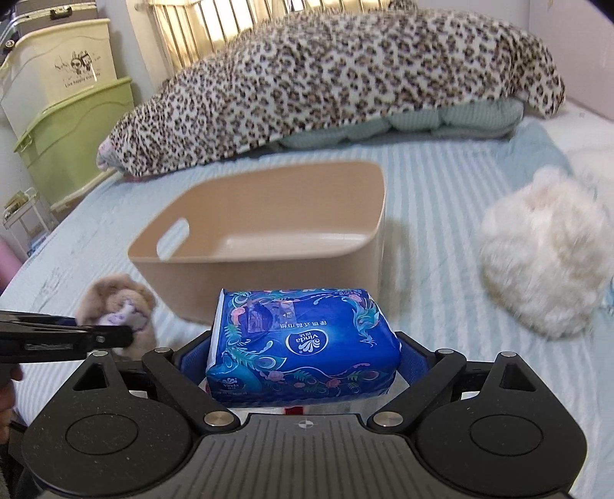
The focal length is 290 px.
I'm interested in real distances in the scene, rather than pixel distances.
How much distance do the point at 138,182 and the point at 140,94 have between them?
84.9 centimetres

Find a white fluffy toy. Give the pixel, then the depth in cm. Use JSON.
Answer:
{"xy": [545, 261], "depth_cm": 19.5}

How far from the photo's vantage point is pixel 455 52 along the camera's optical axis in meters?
0.447

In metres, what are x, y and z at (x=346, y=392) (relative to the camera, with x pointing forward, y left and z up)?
(0.108, -0.016, -0.050)

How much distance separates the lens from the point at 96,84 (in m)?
0.919

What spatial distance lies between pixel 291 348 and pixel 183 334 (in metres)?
0.281

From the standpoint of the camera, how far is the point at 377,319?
4.80 inches

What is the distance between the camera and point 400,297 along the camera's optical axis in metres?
0.309

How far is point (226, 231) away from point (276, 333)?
1.273ft

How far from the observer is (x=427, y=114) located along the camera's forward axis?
603 mm

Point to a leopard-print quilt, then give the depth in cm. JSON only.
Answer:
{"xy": [345, 76], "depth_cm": 55.6}

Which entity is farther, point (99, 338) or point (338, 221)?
point (338, 221)

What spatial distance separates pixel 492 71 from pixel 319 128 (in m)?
0.468

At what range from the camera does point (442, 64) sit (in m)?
0.478

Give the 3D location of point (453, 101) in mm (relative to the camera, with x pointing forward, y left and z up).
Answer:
(521, -343, 393)

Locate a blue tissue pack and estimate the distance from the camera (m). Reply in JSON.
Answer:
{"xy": [303, 346], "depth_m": 0.109}

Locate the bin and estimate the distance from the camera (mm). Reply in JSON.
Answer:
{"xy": [269, 230], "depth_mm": 452}

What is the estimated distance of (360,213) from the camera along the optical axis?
39.0 cm

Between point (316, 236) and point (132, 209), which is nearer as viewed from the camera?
point (316, 236)

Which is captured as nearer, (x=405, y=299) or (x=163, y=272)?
(x=163, y=272)

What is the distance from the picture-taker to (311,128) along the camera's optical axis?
0.668m
